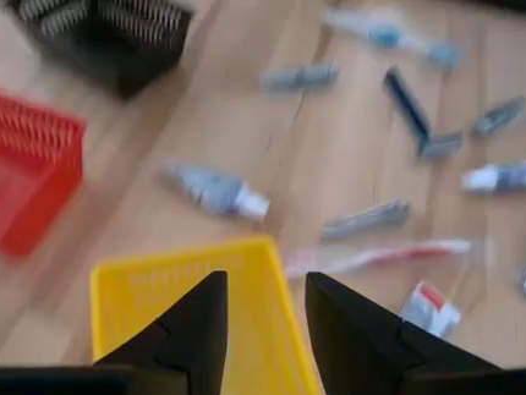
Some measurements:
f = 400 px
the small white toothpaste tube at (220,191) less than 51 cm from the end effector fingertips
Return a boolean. true
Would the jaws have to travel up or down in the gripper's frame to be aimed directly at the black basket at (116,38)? up
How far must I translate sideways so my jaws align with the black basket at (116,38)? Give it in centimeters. 13.8 left
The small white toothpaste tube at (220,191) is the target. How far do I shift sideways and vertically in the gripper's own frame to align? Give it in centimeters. 2.1 left and 2.8 down
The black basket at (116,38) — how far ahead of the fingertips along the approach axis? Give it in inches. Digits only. 14.8
